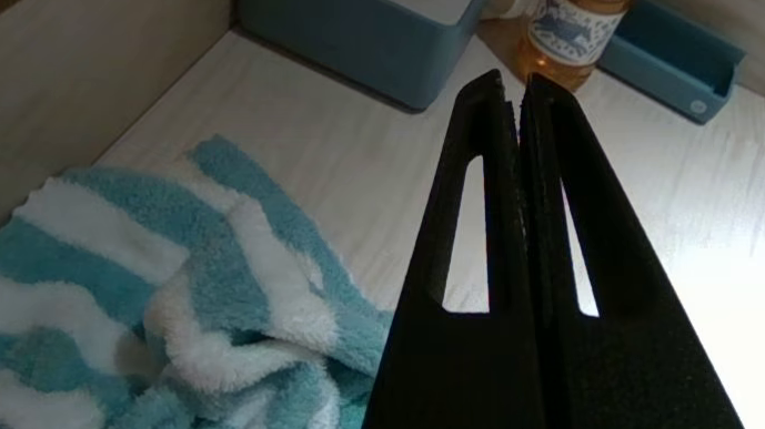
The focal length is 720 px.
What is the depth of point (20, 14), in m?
0.319
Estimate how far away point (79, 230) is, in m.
0.394
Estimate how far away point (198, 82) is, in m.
0.506
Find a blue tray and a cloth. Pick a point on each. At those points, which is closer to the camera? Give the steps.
Blue tray: pixel (665, 55), depth ≈ 63.5 cm
Cloth: pixel (158, 349), depth ≈ 32.5 cm
Comparison: 32.5 < 63.5
Answer: cloth
